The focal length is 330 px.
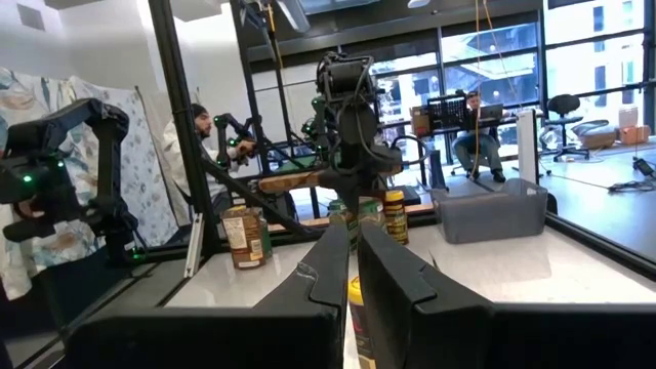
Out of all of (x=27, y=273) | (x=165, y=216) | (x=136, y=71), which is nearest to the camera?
(x=27, y=273)

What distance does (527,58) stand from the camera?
4.440m

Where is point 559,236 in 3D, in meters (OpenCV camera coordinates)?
(0.420, 0.097, 0.597)

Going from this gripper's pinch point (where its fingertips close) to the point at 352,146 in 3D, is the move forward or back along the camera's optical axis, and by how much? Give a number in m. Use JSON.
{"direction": "forward", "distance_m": 0.466}

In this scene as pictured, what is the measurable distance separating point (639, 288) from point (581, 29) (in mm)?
5269

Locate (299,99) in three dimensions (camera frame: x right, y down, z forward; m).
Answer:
(-0.413, -1.280, 5.172)

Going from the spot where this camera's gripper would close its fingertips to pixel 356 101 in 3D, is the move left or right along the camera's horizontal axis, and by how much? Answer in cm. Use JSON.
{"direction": "right", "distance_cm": 3.7}

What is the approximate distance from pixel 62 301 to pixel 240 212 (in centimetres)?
254.3

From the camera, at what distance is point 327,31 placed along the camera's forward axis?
467.7cm

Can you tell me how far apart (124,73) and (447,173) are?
13.766 ft

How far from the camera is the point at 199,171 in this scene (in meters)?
0.777

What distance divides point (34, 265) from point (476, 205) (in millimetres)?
2731

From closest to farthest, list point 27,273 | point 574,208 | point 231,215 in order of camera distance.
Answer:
point 231,215
point 27,273
point 574,208

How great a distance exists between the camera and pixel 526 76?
448.3cm

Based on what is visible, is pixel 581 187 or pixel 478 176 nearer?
pixel 581 187

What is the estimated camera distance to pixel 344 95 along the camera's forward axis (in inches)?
22.71

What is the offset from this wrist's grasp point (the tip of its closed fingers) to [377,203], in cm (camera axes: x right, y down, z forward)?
(8.3, 1.9, 50.3)

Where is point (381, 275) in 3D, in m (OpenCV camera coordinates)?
(0.013, 0.022, 0.078)

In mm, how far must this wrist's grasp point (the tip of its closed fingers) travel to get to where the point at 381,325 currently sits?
34

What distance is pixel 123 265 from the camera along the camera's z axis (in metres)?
0.843

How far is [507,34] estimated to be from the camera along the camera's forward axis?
14.480ft

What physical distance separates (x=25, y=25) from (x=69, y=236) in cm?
201.6

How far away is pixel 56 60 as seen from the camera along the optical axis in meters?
3.196

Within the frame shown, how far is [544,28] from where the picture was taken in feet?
14.233

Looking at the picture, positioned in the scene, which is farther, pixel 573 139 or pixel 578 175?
pixel 573 139

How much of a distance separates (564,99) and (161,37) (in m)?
5.269

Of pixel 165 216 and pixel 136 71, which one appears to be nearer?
pixel 136 71
